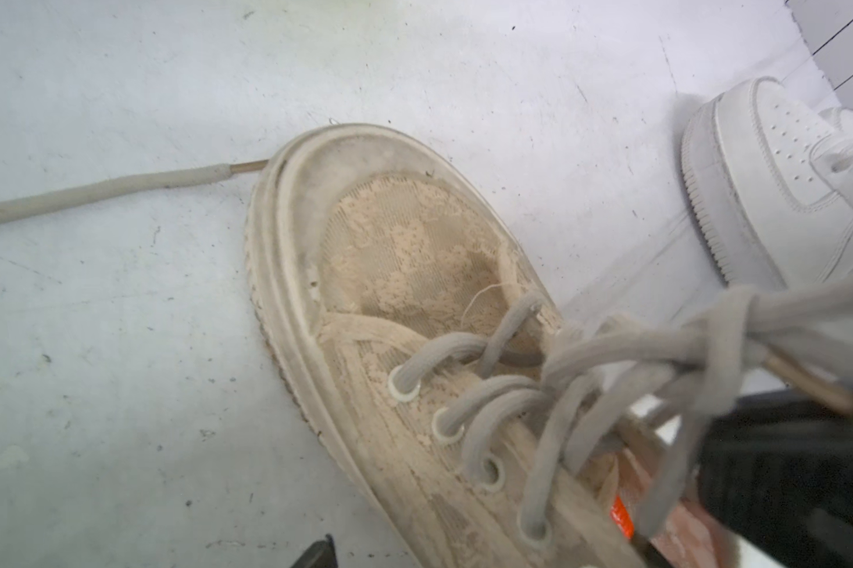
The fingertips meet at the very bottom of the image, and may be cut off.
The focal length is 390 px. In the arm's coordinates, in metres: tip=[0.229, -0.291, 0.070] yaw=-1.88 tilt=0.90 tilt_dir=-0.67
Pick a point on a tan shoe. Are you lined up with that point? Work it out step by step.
Tan shoe: at (409, 276)
Spot straight below the gripper: (469, 556)
Gap right in the picture ~ -0.014 m
Gap up in the picture ~ 0.076 m
Picture right, in the arm's axes = (cos(yaw), sin(yaw)) = (cos(-1.88), sin(-1.88)) = (-0.304, -0.953)
Picture up, in the arm's axes = (-sin(yaw), cos(yaw)) = (0.953, -0.304)
Move = gap right * picture right + gap up * picture up = -0.014 * (-0.304, -0.953) + 0.076 * (0.953, -0.304) = (0.077, -0.010) m
Target = tip + move = (0.229, -0.291) + (0.077, -0.010) = (0.306, -0.301) m
Distance to move = sqrt(0.077**2 + (-0.010)**2) = 0.078 m
Lined up (within 0.02 m)? 0.078 >= 0.02, so no
